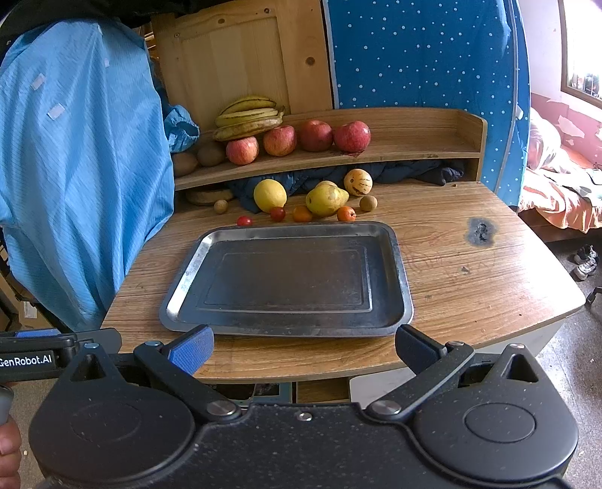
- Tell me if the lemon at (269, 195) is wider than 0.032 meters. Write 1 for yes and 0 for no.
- 1
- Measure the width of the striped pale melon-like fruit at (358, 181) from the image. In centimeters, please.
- about 5.2 centimeters
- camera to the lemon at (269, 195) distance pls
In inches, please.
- about 17.9 inches
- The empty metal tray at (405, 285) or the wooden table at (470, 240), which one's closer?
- the empty metal tray
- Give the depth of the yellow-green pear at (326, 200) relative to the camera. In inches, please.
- about 16.4 inches
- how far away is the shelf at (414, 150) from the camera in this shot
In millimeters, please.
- about 485 millimeters
